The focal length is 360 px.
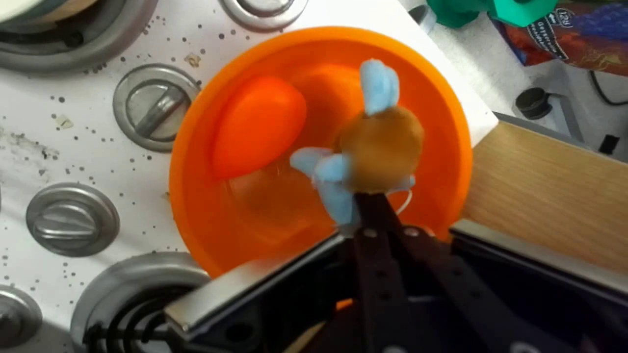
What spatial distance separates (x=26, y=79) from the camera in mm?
203

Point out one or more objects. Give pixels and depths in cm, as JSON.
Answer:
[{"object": "wooden cabinet panel", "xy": [544, 196], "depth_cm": 19.5}]

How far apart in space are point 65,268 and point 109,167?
0.274ft

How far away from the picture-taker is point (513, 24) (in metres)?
0.608

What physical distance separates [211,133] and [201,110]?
0.024 meters

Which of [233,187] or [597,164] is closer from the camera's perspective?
[597,164]

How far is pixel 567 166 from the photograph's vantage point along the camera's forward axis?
0.646 feet

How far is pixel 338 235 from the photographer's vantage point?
12.7cm

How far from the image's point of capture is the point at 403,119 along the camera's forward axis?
0.502ft

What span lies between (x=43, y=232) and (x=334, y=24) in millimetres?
221

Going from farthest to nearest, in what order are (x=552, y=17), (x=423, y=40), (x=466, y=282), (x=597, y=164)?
1. (x=552, y=17)
2. (x=423, y=40)
3. (x=597, y=164)
4. (x=466, y=282)

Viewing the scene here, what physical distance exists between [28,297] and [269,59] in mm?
239

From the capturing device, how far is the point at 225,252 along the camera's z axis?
20.7 centimetres

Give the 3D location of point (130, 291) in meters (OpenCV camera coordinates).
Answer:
(-0.130, 0.082, 0.256)

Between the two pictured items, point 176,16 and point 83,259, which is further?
point 83,259

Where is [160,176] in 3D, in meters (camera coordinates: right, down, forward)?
(-0.100, 0.000, 0.237)

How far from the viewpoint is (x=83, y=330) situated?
0.258 m

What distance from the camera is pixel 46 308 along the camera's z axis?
258 millimetres
